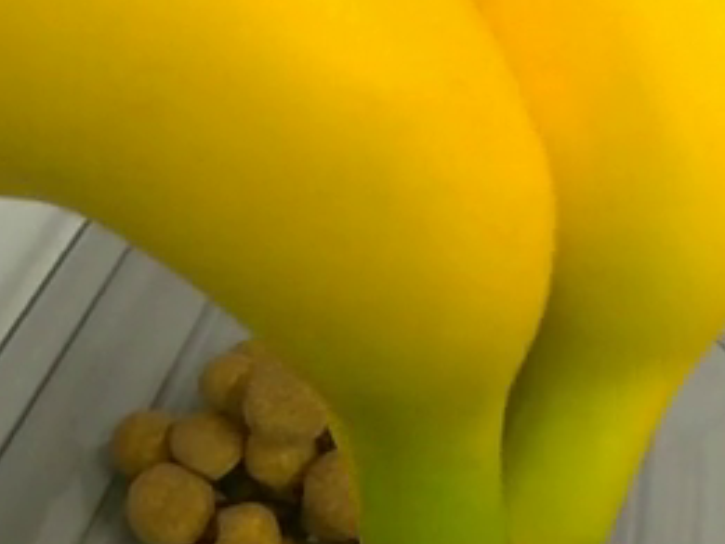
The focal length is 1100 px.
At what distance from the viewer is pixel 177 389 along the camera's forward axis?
0.419 meters

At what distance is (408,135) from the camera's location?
0.086 meters

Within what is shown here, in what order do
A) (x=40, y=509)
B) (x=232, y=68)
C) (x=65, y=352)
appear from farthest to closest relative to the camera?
(x=65, y=352), (x=40, y=509), (x=232, y=68)

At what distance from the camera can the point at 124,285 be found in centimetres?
43.2

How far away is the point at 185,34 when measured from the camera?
8.1cm

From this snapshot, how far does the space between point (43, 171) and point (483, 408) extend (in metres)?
0.043

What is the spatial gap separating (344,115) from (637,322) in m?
0.037

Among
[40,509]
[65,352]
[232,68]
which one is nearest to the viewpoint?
[232,68]

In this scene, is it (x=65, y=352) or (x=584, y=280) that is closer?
(x=584, y=280)

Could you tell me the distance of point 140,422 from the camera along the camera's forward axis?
373 mm

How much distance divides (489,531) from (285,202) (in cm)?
4.7

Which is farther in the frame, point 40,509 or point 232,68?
point 40,509

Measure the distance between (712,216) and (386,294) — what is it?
31mm

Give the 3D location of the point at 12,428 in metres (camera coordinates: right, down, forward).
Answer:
(-0.115, 0.053, 0.373)

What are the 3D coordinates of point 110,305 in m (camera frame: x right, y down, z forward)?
(-0.093, 0.014, 0.424)

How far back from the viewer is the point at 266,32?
82mm

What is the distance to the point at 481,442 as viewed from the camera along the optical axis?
0.352 ft

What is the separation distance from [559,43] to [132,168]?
0.117ft

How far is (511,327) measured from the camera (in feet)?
0.316

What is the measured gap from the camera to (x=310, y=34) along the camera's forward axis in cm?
8.3

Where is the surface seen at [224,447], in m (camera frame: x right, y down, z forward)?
(-0.044, 0.057, 0.355)

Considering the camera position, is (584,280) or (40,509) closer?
(584,280)

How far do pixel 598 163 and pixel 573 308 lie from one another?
1.5 centimetres
